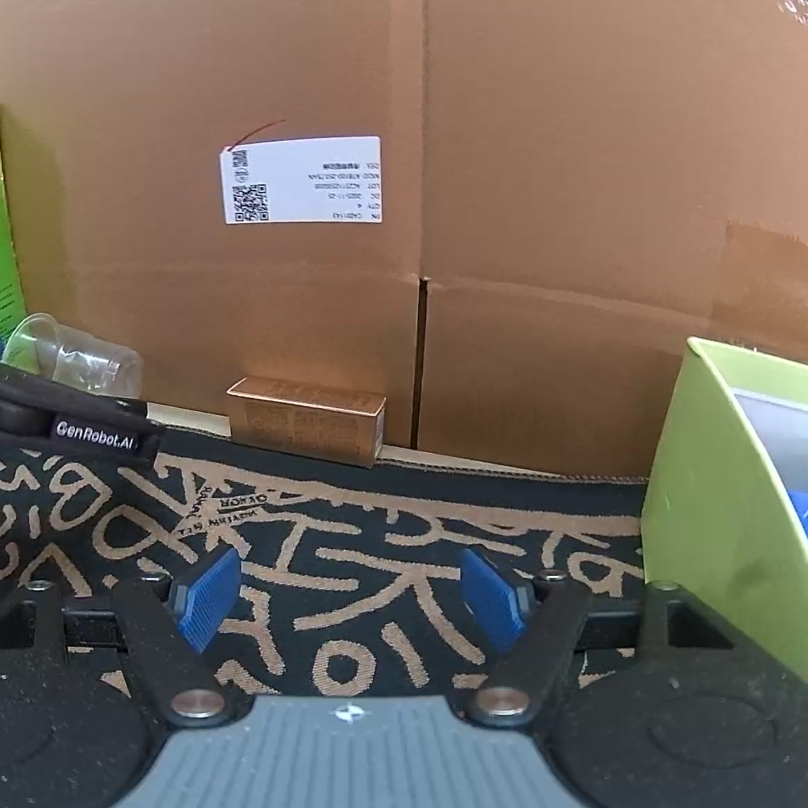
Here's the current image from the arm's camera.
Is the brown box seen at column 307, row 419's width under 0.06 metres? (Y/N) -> Y
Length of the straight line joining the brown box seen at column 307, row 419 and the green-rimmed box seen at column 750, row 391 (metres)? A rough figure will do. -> 0.21
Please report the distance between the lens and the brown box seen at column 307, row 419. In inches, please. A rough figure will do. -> 10
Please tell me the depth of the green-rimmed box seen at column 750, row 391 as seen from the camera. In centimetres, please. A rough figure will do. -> 16
